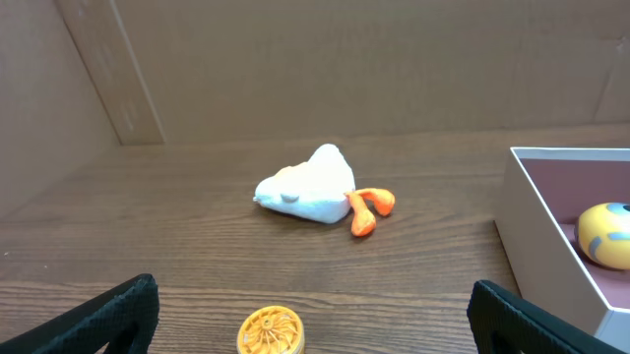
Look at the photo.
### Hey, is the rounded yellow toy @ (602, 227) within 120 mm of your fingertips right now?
no

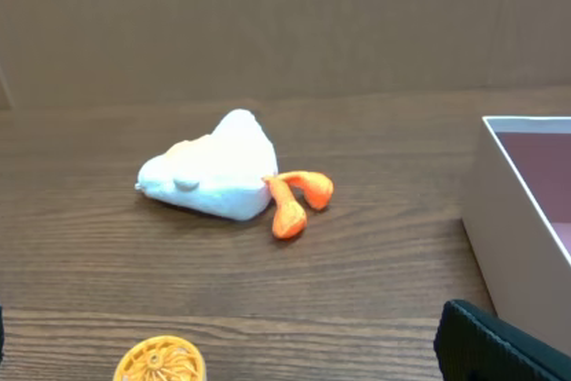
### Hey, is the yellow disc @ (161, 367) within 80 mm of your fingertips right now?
no

